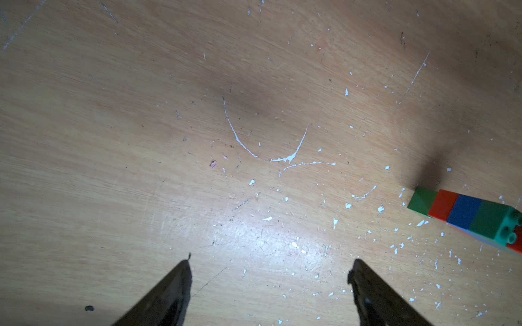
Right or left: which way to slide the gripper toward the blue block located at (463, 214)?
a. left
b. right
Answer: b
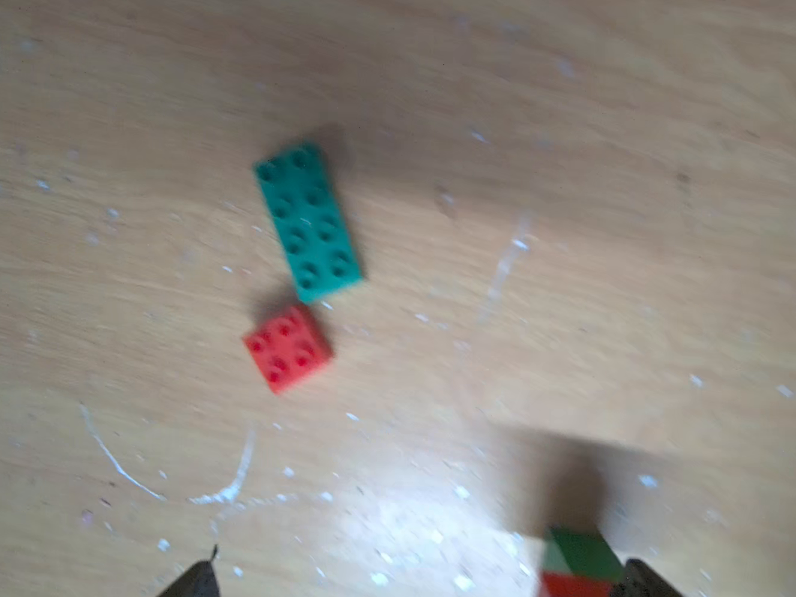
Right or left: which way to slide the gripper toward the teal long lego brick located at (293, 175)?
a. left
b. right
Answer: a
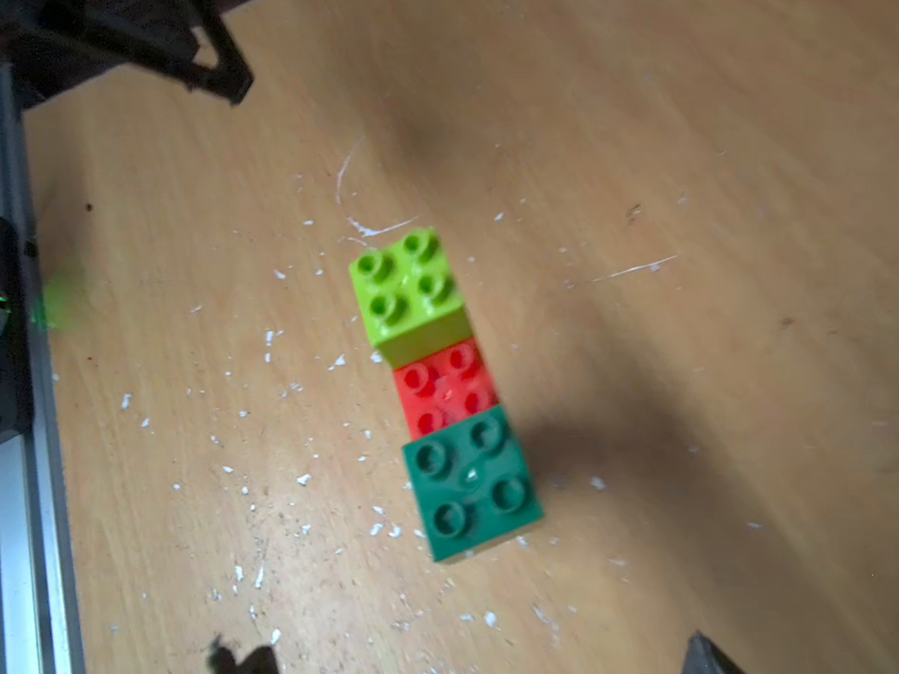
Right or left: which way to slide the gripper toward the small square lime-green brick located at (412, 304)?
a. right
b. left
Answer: b
